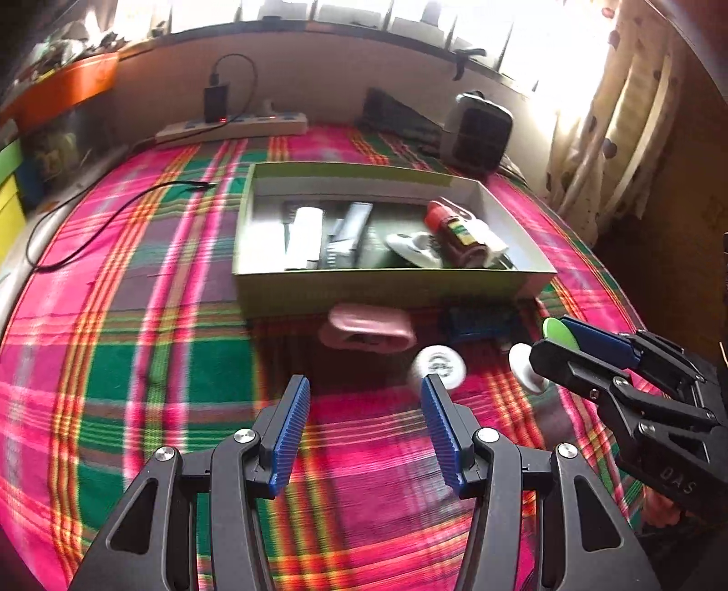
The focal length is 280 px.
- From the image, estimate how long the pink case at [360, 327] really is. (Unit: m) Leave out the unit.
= 0.047
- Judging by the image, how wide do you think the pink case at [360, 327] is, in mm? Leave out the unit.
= 24
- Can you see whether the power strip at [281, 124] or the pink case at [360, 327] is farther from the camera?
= power strip
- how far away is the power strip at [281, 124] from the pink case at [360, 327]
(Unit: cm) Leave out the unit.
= 39.3
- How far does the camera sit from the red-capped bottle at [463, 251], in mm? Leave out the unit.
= 196
